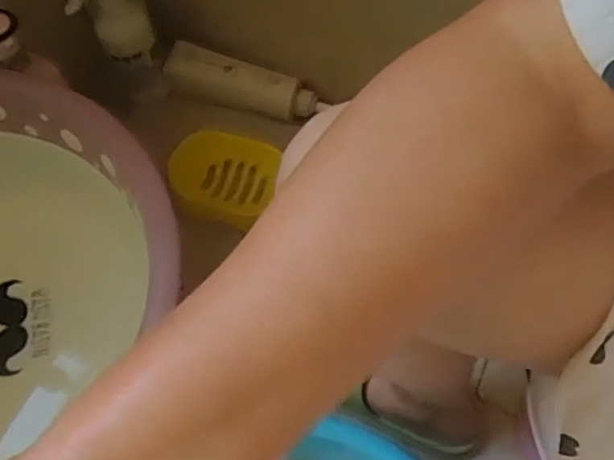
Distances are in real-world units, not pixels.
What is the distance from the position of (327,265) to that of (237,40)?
0.801m

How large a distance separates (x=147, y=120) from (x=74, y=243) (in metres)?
0.255

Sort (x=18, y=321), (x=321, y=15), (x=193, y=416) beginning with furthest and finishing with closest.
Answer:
1. (x=321, y=15)
2. (x=18, y=321)
3. (x=193, y=416)

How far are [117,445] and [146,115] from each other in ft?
2.670

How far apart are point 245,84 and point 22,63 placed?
0.283 meters

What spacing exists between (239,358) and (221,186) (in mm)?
680

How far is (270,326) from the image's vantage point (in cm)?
18.4

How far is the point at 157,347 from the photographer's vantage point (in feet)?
0.602

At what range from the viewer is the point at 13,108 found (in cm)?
68.1

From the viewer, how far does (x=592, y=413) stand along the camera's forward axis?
12.76 inches

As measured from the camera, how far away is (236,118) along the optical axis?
35.01 inches

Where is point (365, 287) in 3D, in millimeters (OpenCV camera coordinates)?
(19, 18, 190)

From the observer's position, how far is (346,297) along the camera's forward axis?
189mm

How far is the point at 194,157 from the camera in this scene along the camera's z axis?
32.43 inches

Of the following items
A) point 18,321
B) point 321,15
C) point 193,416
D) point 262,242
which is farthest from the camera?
point 321,15

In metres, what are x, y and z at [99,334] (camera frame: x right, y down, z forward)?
(-0.249, 0.126, 0.728)

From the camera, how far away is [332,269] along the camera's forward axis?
0.623ft

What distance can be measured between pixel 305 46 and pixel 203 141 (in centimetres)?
23.3

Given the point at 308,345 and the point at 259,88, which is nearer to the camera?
the point at 308,345

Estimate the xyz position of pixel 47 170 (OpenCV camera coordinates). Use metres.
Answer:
(-0.349, -0.080, 0.821)

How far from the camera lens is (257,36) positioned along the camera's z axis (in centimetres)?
90.2

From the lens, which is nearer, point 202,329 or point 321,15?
point 202,329

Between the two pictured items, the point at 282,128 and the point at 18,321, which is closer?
the point at 18,321
